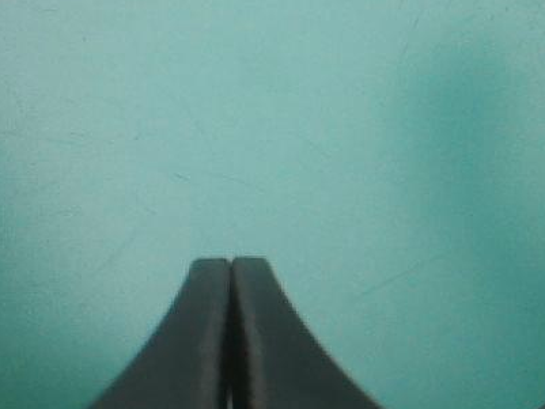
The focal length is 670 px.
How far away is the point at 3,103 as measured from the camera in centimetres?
34.5

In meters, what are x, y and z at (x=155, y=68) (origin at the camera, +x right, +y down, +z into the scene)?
(-0.066, -0.077, 0.370)

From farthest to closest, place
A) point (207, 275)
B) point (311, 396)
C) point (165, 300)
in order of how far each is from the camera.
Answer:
point (165, 300)
point (207, 275)
point (311, 396)

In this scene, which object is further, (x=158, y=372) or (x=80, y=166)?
(x=80, y=166)

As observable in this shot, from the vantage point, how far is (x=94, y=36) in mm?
365

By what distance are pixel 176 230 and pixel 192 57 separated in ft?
0.33

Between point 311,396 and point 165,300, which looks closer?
point 311,396

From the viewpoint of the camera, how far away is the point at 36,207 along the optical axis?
338 millimetres

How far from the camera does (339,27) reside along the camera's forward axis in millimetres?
405

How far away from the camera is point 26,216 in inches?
13.22

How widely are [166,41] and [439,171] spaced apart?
175mm

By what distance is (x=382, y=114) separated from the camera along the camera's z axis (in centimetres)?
39.8

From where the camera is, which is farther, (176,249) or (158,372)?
(176,249)

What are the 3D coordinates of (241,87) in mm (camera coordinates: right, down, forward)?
(-18, -67, 380)

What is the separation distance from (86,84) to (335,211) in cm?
15.4

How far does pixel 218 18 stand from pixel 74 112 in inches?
4.02

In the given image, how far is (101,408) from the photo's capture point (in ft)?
0.24

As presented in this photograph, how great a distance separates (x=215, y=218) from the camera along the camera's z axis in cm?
35.9

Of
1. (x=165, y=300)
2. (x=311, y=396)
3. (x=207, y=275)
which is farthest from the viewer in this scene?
(x=165, y=300)

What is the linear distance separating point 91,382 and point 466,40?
0.974ft

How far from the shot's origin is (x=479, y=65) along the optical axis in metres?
0.42

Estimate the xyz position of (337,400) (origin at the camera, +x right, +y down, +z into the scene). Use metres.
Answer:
(0.007, 0.021, 0.078)

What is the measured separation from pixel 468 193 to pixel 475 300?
6.0 cm
